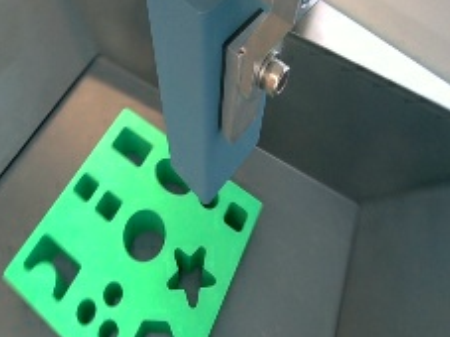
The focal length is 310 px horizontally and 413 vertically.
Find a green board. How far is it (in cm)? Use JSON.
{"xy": [127, 266], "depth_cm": 36.6}
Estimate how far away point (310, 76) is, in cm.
42.1
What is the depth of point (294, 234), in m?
0.44
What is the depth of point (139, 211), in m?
0.40
